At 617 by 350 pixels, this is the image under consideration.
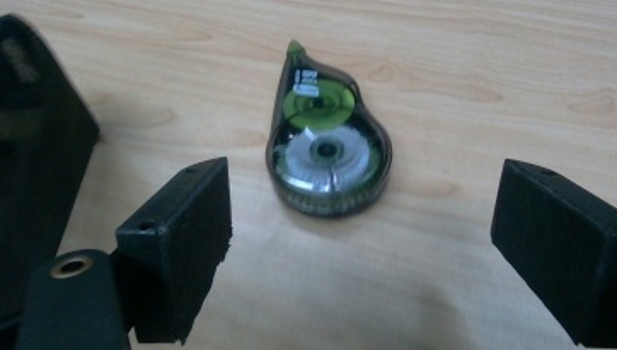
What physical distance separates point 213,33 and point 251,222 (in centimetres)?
13.3

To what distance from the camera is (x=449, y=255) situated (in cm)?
12.9

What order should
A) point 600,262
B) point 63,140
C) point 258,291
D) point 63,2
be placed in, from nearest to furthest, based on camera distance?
1. point 600,262
2. point 258,291
3. point 63,140
4. point 63,2

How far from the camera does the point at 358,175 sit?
13.5 cm

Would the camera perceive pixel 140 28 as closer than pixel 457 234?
No

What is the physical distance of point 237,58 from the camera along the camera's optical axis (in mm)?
204

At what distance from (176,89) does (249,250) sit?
10.3cm

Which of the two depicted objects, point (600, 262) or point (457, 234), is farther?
point (457, 234)

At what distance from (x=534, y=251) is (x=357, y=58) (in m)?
0.141

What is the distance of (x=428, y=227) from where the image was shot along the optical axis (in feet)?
0.444

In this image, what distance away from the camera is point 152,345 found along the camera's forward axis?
119mm

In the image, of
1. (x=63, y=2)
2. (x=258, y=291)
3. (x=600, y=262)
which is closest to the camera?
(x=600, y=262)

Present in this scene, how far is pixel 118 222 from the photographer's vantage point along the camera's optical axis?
150mm

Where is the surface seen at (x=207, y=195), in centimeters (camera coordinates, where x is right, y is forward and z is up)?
(-2.3, 8.5, -0.5)

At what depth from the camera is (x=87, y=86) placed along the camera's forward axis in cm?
20.3

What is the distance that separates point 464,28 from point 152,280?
0.204 m

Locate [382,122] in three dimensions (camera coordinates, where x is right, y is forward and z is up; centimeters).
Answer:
(3.4, 16.8, 2.4)

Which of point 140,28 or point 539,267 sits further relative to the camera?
point 140,28

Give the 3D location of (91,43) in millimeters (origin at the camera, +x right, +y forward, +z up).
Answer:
(-131, 226, 79)

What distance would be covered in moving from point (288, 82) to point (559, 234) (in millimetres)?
125

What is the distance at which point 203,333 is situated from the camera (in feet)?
0.401

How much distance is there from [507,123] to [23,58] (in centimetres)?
19.0

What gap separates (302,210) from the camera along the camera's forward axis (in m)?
0.142
